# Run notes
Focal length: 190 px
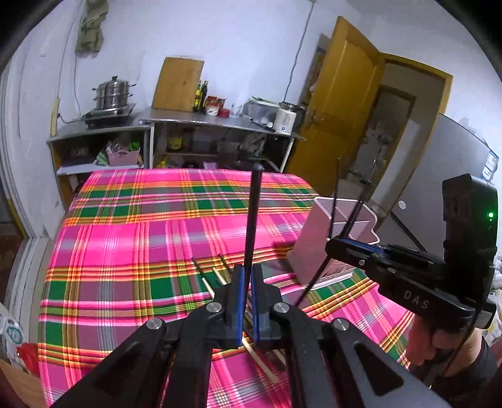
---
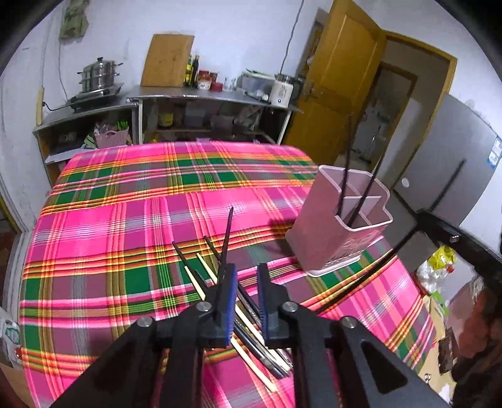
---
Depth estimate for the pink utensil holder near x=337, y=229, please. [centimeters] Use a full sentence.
The pink utensil holder near x=337, y=229 sits 22.7 cm from the camera.
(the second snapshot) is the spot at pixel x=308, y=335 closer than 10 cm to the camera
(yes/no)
yes
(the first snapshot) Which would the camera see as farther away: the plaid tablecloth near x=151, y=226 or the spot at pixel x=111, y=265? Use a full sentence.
Checking the plaid tablecloth near x=151, y=226 against the spot at pixel x=111, y=265, the farther from the camera turns out to be the plaid tablecloth near x=151, y=226.
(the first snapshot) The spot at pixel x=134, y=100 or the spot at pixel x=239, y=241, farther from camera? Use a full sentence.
Of the spot at pixel x=134, y=100 and the spot at pixel x=239, y=241, the one sitting further away is the spot at pixel x=134, y=100.
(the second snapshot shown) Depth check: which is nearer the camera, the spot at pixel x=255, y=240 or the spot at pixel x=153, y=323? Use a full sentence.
Of the spot at pixel x=255, y=240 and the spot at pixel x=153, y=323, the one in front from the camera's view is the spot at pixel x=153, y=323.
